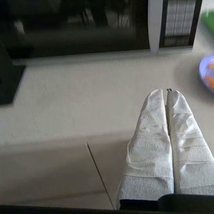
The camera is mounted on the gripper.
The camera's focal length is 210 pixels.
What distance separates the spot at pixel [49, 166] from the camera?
around 53.3cm
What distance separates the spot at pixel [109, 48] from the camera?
around 55.9cm
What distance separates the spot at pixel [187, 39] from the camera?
around 51.5cm
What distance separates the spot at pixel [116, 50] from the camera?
around 56.4cm
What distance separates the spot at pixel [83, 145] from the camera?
around 46.7cm
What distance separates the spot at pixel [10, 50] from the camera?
around 56.6cm
